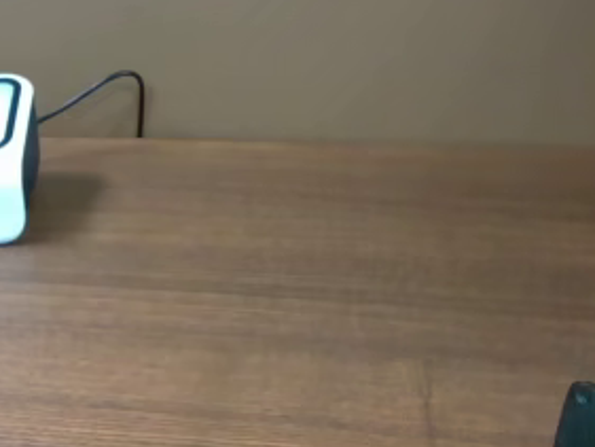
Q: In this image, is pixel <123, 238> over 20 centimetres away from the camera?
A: yes
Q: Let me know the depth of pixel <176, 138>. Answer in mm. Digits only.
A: 636
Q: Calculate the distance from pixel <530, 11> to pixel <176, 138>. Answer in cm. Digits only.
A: 32.7
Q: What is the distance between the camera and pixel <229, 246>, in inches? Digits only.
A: 18.8
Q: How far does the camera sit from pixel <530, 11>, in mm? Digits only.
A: 578
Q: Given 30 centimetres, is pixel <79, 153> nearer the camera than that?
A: no
